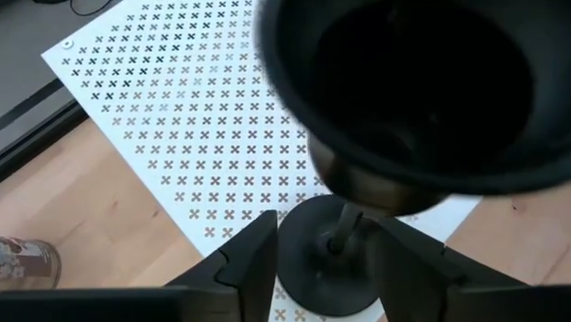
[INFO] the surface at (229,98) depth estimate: 22.9 centimeters
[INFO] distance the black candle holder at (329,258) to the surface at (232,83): 14.5 centimeters
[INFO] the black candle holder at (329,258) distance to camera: 16.4 centimeters
